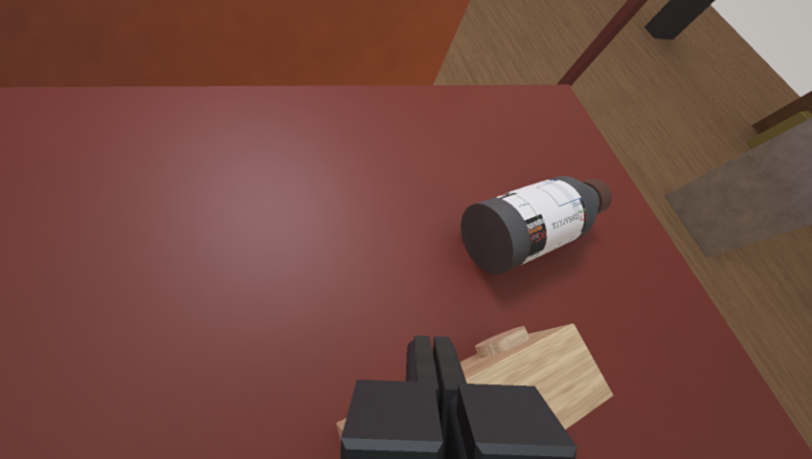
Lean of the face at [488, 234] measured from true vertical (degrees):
0 degrees
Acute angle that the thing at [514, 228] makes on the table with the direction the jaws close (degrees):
28 degrees
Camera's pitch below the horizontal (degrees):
59 degrees
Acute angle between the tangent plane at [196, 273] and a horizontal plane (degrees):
0 degrees
